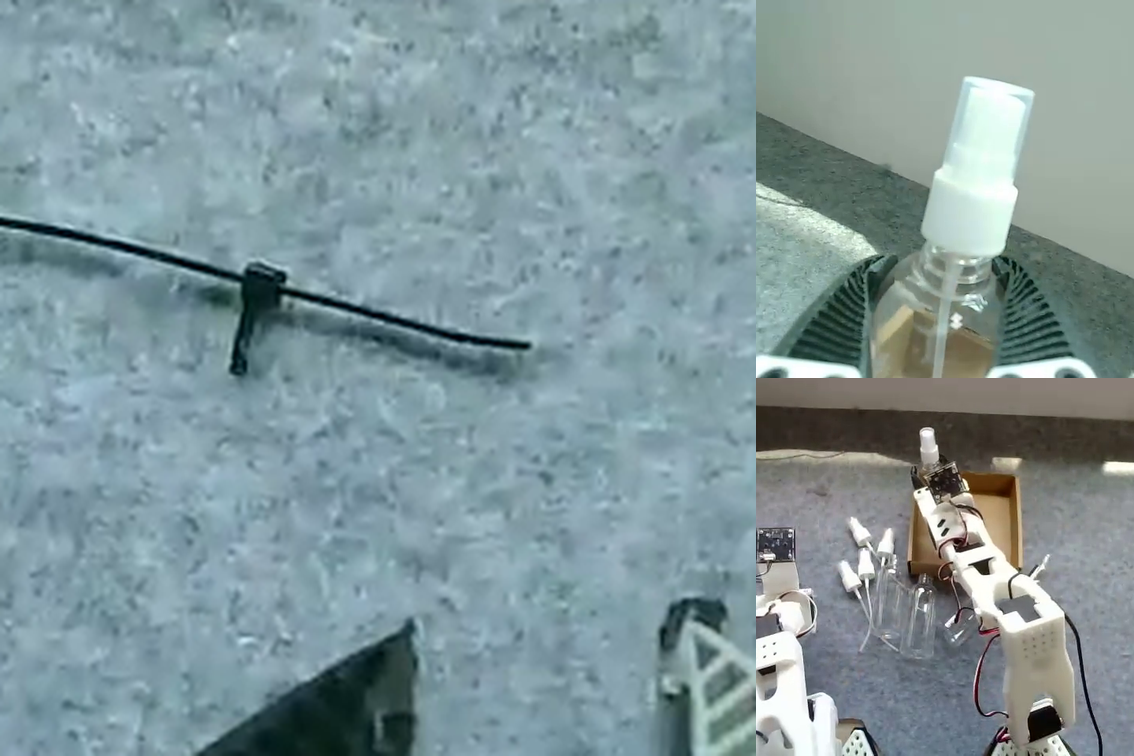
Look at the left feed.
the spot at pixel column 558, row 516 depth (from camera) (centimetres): 16.0
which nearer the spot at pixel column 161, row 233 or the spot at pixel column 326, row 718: spot at pixel column 326, row 718
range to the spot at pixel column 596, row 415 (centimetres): 16.1
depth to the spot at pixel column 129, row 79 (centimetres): 18.3
